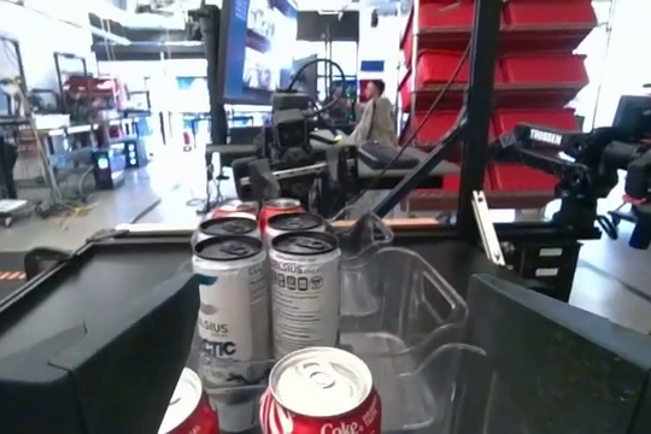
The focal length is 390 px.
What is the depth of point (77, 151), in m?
4.79
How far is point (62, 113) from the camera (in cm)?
476.7
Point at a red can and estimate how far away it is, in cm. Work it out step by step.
Location: (321, 399)
Edges: (265, 390), (375, 390)
Span in pixels = 375 - 265 = 110 px
True span ≈ 5.5 cm
Depth = focal length · true span / span in pixels = 390 · 5.5 / 110 = 19.5 cm
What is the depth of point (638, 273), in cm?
270.3
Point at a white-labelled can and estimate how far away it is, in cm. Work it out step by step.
Location: (305, 253)
Edges: (271, 295), (339, 295)
Span in pixels = 339 - 271 = 68 px
True span ≈ 5.2 cm
Depth = focal length · true span / span in pixels = 390 · 5.2 / 68 = 29.8 cm
